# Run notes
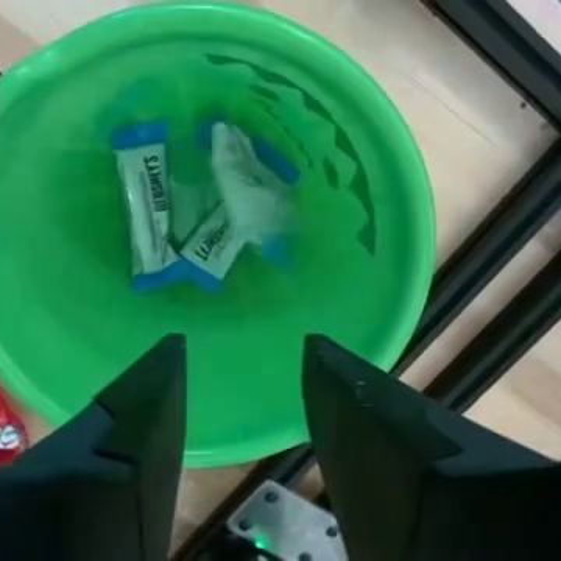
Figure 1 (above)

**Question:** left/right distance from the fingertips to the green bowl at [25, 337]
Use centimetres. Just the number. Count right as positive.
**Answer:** -8.2

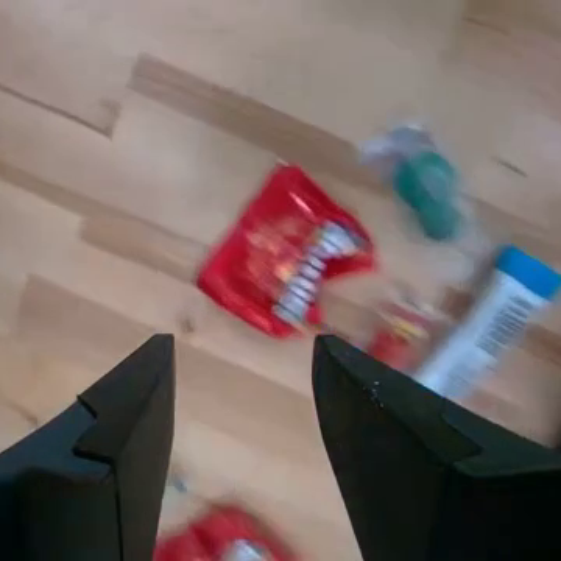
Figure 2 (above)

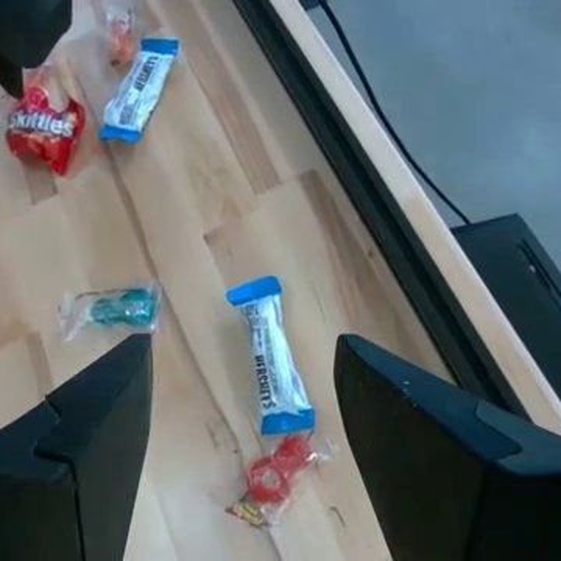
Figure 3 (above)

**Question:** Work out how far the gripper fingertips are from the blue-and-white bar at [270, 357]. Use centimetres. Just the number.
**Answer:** 18.3

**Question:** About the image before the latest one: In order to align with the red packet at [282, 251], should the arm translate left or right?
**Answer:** right

